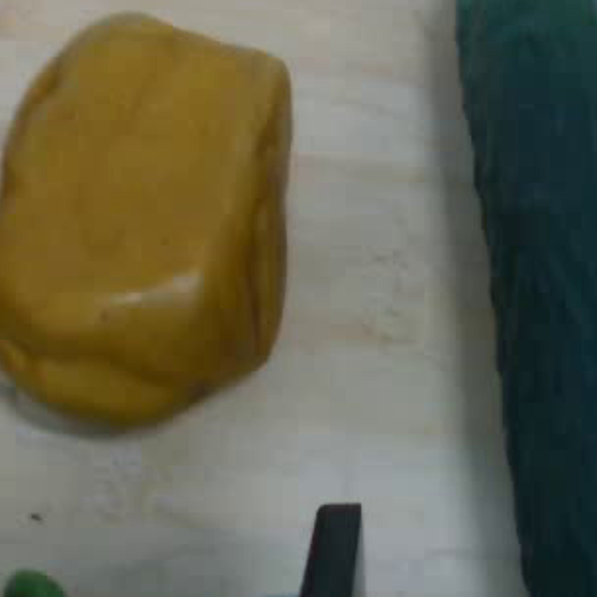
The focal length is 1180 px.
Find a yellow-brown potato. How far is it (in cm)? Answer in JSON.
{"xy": [134, 270], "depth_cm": 22.3}
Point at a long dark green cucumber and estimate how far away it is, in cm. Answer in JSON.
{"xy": [584, 275], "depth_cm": 24.1}
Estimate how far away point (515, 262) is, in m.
0.25
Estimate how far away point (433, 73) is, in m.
0.31
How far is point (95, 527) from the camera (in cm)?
25.2
